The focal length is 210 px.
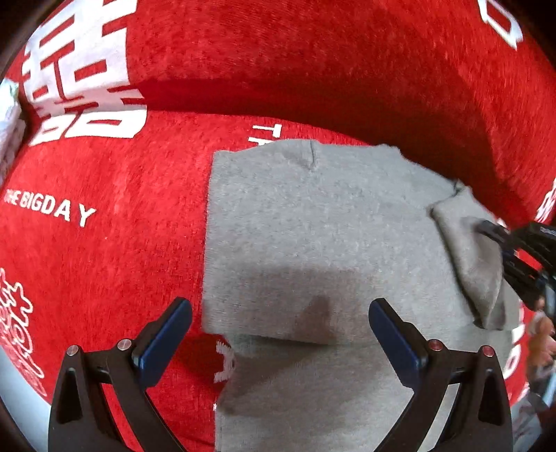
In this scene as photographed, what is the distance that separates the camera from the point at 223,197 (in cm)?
17.0

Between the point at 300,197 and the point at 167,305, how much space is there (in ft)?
0.474

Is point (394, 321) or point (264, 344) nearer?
point (394, 321)

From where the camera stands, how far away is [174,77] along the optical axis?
175 millimetres

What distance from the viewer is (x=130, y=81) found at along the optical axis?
17.0 cm

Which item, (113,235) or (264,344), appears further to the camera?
(113,235)

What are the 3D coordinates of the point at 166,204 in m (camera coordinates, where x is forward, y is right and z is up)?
(0.188, -0.110, 0.031)

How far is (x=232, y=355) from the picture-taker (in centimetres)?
13.9

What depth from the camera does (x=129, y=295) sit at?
0.513 ft

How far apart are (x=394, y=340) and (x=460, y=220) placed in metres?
0.216

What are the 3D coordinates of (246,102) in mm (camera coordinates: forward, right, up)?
(215, -38, 158)

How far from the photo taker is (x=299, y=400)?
12.2 cm

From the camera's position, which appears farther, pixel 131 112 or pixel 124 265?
pixel 131 112

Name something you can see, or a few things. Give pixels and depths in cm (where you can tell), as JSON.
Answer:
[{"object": "grey fabric", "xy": [469, 257]}, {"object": "red backrest", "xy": [313, 63], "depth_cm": 15.0}, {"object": "small grey knit garment", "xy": [330, 250], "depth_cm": 16.4}]

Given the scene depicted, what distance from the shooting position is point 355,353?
13.8 cm

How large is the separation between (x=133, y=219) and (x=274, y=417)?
0.219 m

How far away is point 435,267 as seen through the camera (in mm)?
169

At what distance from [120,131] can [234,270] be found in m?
0.270
